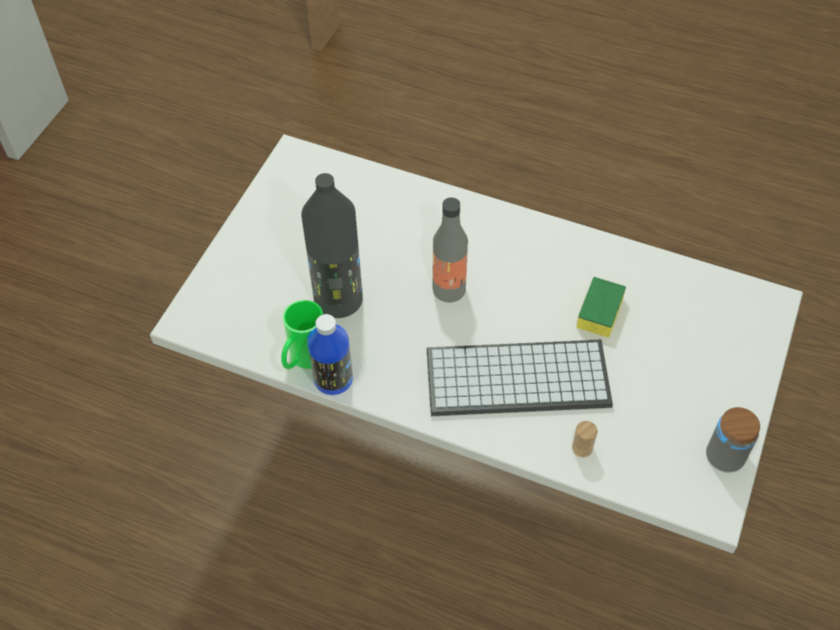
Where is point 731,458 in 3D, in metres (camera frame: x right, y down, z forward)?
(0.483, 0.222, 1.665)

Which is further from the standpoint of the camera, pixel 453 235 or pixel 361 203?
pixel 361 203

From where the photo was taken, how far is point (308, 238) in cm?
172.7

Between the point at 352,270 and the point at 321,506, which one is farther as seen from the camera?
the point at 321,506

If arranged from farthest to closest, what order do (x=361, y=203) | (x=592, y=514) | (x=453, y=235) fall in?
(x=592, y=514) > (x=361, y=203) > (x=453, y=235)

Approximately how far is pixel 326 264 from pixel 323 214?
0.358 ft

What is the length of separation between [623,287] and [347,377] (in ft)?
1.665

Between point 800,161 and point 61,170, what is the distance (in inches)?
83.42

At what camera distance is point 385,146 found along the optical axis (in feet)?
10.258

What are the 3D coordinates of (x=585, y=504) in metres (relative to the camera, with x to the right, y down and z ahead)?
(0.381, 0.438, 2.475)

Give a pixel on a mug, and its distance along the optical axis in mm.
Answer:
[299, 340], 1754 mm

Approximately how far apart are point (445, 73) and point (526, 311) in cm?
159.4

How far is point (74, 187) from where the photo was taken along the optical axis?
119.82 inches

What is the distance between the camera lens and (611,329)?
6.032 ft

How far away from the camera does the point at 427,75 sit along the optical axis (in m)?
3.297

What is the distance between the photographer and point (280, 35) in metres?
3.405

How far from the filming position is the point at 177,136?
3155mm

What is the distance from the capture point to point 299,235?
199.3cm
